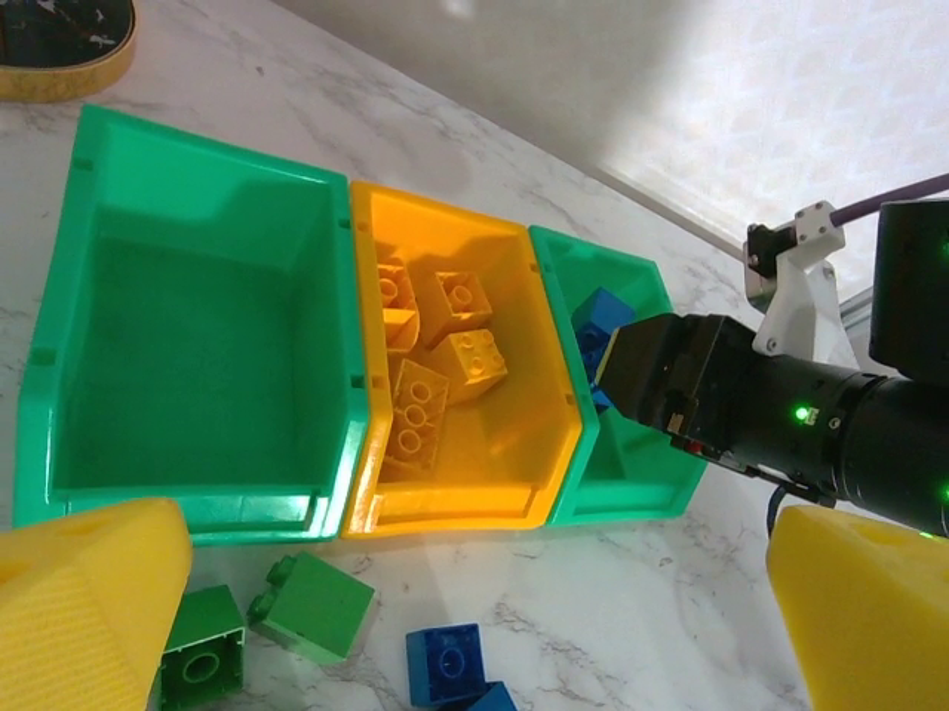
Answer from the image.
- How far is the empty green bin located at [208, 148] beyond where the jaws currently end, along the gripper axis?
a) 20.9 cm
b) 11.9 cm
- a
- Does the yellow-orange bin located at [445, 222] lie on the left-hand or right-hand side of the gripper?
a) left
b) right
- a
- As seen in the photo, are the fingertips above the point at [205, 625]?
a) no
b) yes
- b
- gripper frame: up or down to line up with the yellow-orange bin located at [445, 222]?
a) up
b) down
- b
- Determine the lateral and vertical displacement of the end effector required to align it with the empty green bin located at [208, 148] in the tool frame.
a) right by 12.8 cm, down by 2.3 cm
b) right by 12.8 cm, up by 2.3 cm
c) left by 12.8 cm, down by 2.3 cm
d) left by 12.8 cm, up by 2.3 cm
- d
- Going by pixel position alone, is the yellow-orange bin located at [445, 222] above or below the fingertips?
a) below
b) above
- b
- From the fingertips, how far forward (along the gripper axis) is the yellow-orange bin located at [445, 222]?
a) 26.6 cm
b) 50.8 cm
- a
